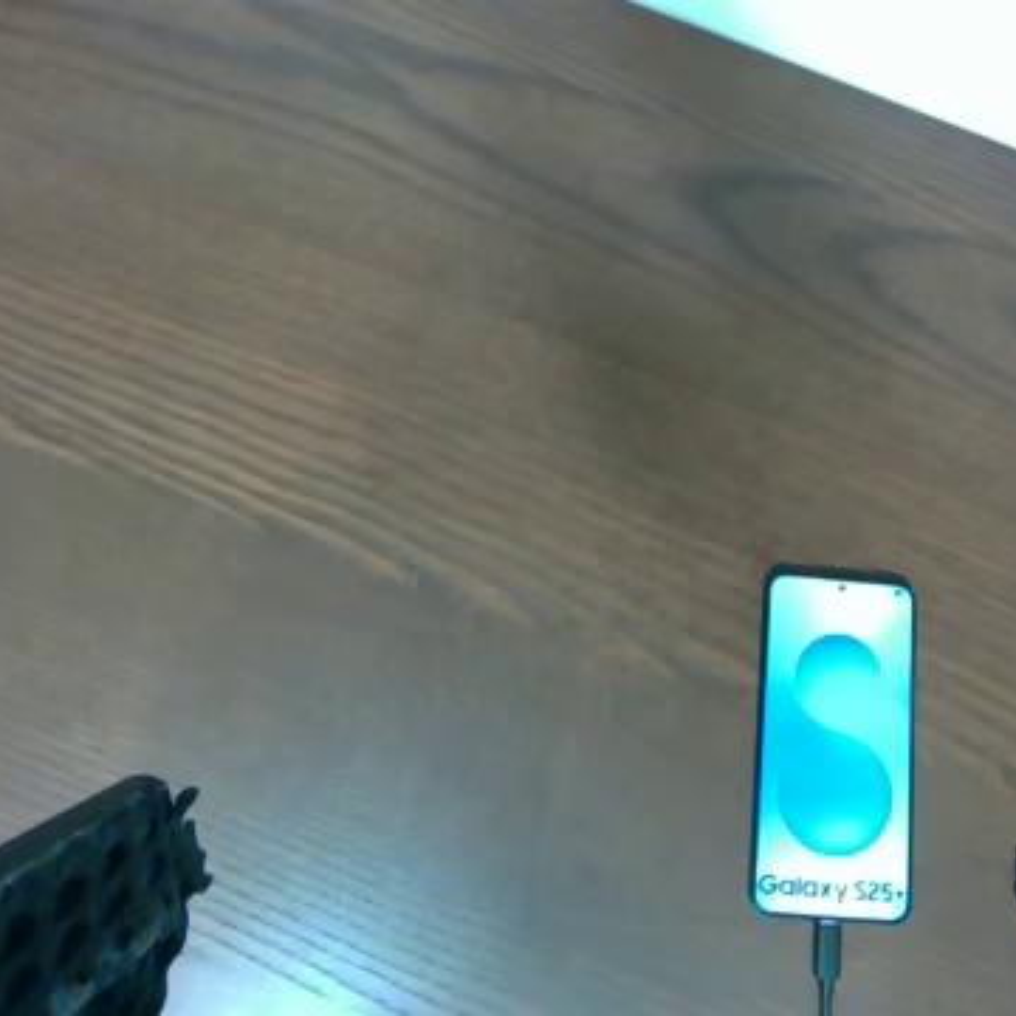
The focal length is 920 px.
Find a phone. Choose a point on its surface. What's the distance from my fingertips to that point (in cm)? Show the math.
Where the fingertips would meet: pixel (596, 833), depth ≈ 9.5 cm
Phone: pixel (839, 616), depth ≈ 44.6 cm
Forward = object depth - fingertip depth = 44.6 - 9.5 = 35.1 cm
Right of the fingertips ≈ 11.5 cm
Down from the fingertips ≈ 1.9 cm
Distance = √(forward² + right² + down²) = √(35.1² + 11.5² + 1.9²) = 37.0 cm
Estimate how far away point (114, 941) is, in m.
0.09
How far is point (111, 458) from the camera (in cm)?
43.5
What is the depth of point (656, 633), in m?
0.44
